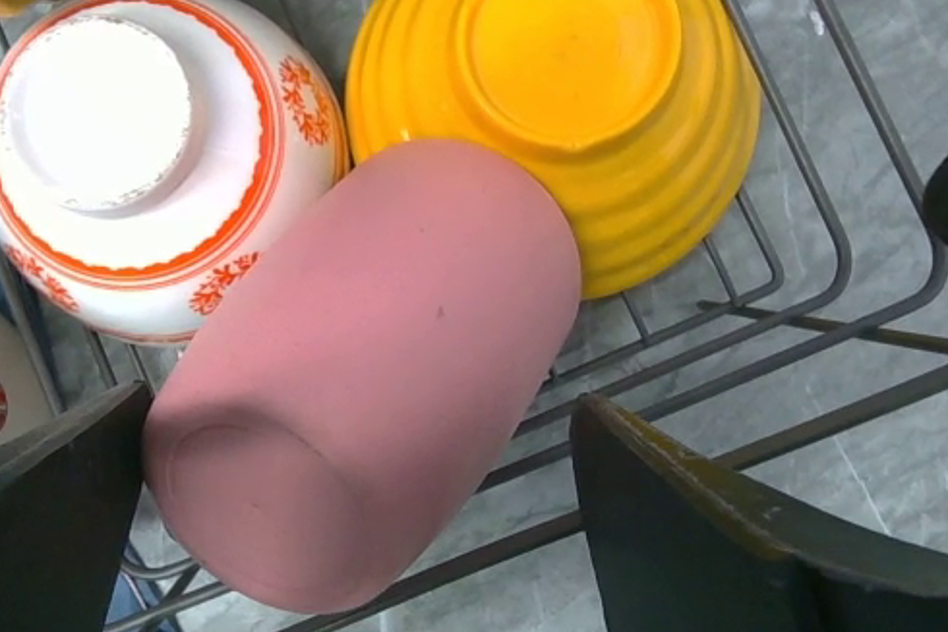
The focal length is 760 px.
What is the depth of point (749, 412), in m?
0.255
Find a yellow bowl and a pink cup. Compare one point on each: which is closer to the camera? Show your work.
Yellow bowl: at (558, 33), depth ≈ 19.1 cm
Pink cup: at (360, 379), depth ≈ 13.1 cm
Depths: 13.1 < 19.1
Answer: pink cup
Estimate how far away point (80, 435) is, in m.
0.116
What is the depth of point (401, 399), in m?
0.133
